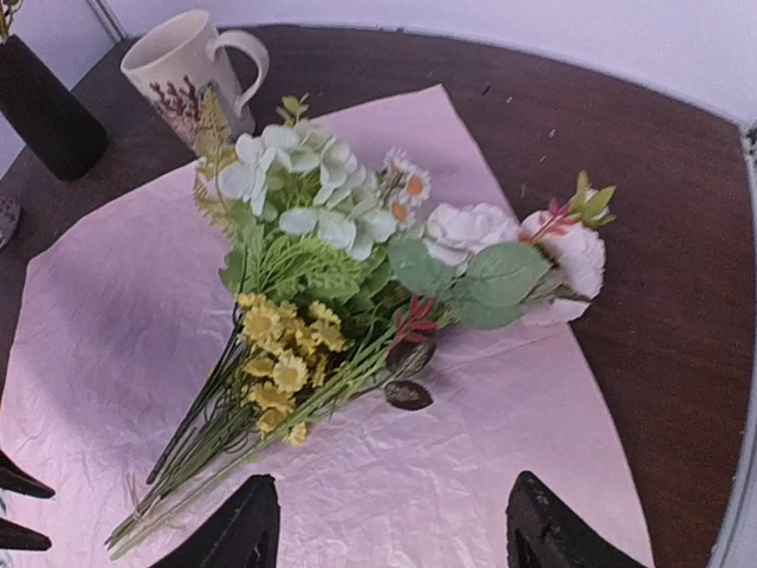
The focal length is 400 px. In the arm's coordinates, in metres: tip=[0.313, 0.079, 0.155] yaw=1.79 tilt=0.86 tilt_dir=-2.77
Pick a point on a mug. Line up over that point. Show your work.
Mug: at (180, 62)
Where the gripper would land: (432, 472)
Offset right in the picture: about -0.174 m
Offset up in the picture: about 0.288 m
Picture right, in the arm's axes = (cos(yaw), sin(yaw)) = (cos(1.79), sin(1.79)) = (-0.217, 0.976)
Picture up, in the arm's axes = (-sin(yaw), cos(yaw)) = (-0.976, -0.217)
Move = offset right * picture right + offset up * picture up = -0.174 * (-0.217, 0.976) + 0.288 * (-0.976, -0.217) = (-0.243, -0.232) m
Target = tip + move = (0.313, 0.079) + (-0.243, -0.232) = (0.070, -0.153) m
Distance to move = sqrt((-0.243)^2 + (-0.232)^2) = 0.336 m
Lined up already (within 0.02 m)? 0.336 >= 0.02, so no
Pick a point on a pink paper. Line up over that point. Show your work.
Pink paper: at (122, 331)
Where the gripper would land: (432, 472)
Offset right in the picture: about -0.267 m
Offset up in the picture: about 0.103 m
Picture right, in the arm's axes = (cos(yaw), sin(yaw)) = (cos(1.79), sin(1.79)) = (-0.217, 0.976)
Picture up, in the arm's axes = (-sin(yaw), cos(yaw)) = (-0.976, -0.217)
Move = offset right * picture right + offset up * picture up = -0.267 * (-0.217, 0.976) + 0.103 * (-0.976, -0.217) = (-0.043, -0.283) m
Target = tip + move = (0.313, 0.079) + (-0.043, -0.283) = (0.270, -0.204) m
Distance to move = sqrt((-0.043)^2 + (-0.283)^2) = 0.286 m
Lined up already (within 0.02 m)? 0.286 >= 0.02, so no
